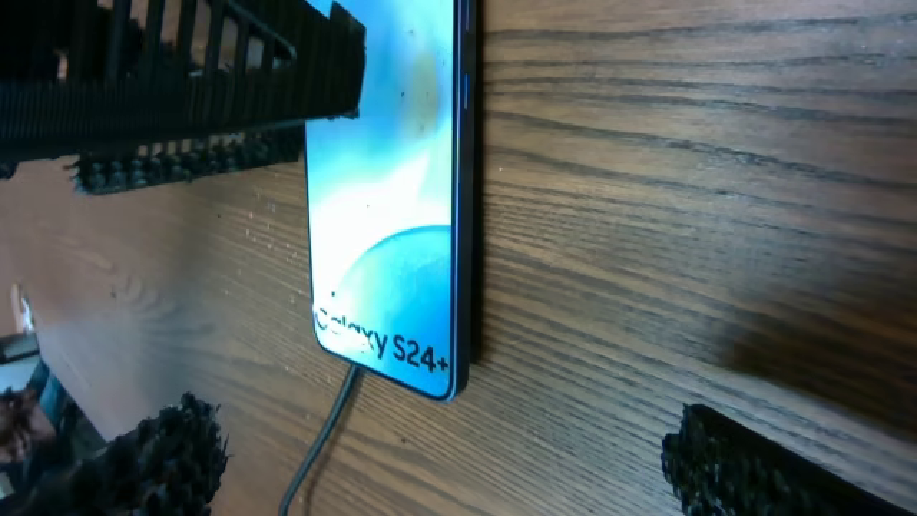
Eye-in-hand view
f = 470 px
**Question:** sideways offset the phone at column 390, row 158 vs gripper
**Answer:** left: 21 mm

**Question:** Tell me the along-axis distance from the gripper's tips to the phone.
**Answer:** roughly 76 mm

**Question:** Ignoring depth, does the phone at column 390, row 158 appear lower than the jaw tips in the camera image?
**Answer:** no

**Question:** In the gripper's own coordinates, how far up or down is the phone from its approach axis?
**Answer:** up: 38 mm

